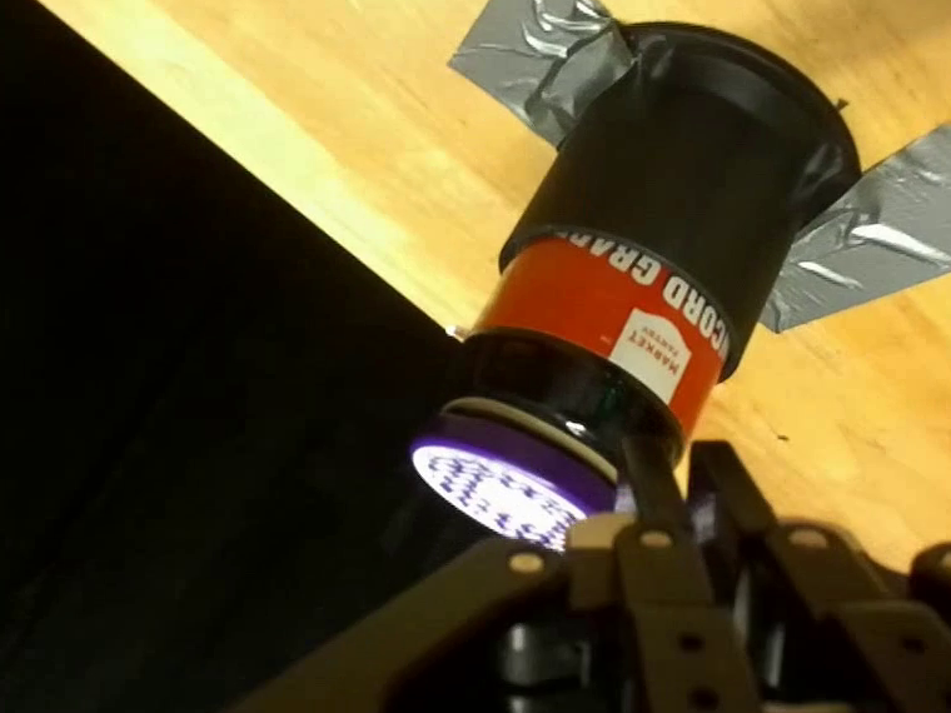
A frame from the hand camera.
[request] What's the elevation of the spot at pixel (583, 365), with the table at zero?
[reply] Roughly 100 mm.
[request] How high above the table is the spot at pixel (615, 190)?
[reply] Roughly 50 mm.
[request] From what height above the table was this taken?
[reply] Roughly 195 mm.
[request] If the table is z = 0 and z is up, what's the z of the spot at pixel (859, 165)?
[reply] Roughly 0 mm.
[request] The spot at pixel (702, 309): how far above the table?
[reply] Roughly 67 mm.
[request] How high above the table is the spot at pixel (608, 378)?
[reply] Roughly 100 mm.
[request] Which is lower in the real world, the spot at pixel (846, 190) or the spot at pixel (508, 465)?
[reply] The spot at pixel (846, 190).
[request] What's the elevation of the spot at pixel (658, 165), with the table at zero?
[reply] Roughly 38 mm.
